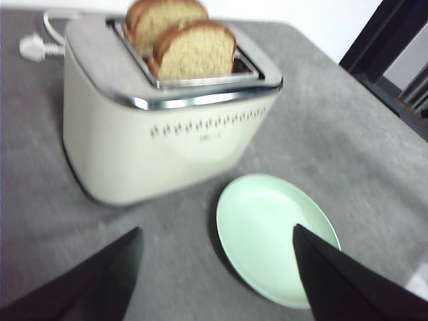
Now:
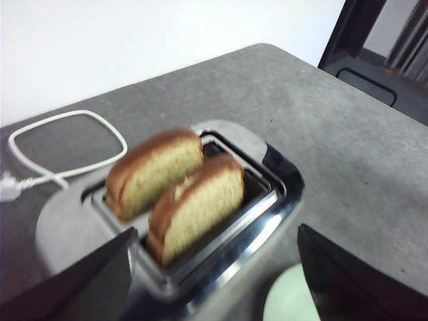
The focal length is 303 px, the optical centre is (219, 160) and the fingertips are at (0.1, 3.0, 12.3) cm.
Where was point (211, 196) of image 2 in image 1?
[205, 48]
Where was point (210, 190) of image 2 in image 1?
[206, 41]
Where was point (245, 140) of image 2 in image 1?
[244, 42]
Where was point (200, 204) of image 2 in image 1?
[196, 49]
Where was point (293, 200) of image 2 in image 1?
[270, 88]
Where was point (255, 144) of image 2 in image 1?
[253, 47]
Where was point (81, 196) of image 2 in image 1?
[105, 21]
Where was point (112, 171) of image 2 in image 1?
[134, 4]
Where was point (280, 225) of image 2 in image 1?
[254, 98]
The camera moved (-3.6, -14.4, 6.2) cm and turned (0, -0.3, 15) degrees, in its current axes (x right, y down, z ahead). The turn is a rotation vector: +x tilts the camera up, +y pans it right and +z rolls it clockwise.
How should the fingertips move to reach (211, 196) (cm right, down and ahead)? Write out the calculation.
Match in image 1: (205, 48)
Lens distortion: small
Without the rotation = (205, 48) rotated by (0, 0.3, -15) degrees = (178, 55)
Parallax in y = 55 - 196 = -141 px
Pixels from centre = 55 - 160 = -105 px
Depth = (focal length * move down - pixels from centre * move ahead) / parallax = (303 * (-14.4) - (-105) * 6.2) / (-141) = (-4363.2 - (-651)) / (-141) = -3712.2 / (-141) = 26.3 cm
Right of the camera = (x - centre x) * depth / focal length = (211 - 219) * 26.3 / 303 = -0.7 cm
Down from the camera = (y - centre y) * depth / focal length = (196 - 160) * 26.3 / 303 = 3.1 cm
Offset = (right, down, depth) - fingertips = (-0.7, 3.1, 26.3) - (0.1, 3.0, 12.3) = (-0.8, 0.1, 14.0) cm
Between the fingers? no
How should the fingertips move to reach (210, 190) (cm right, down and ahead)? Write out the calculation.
Match in image 1: (206, 41)
Lens distortion: small
Without the rotation = (206, 41) rotated by (0, 0.3, -15) degrees = (177, 48)
Parallax in y = 48 - 190 = -142 px
Pixels from centre = 48 - 160 = -112 px
Depth = (focal length * move down - pixels from centre * move ahead) / parallax = (303 * (-14.4) - (-112) * 6.2) / (-142) = (-4363.2 - (-694.4)) / (-142) = -3668.8 / (-142) = 25.8 cm
Right of the camera = (x - centre x) * depth / focal length = (210 - 219) * 25.8 / 303 = -0.8 cm
Down from the camera = (y - centre y) * depth / focal length = (190 - 160) * 25.8 / 303 = 2.6 cm
Offset = (right, down, depth) - fingertips = (-0.8, 2.6, 25.8) - (0.1, 3.0, 12.3) = (-0.9, -0.4, 13.5) cm
Between the fingers? no
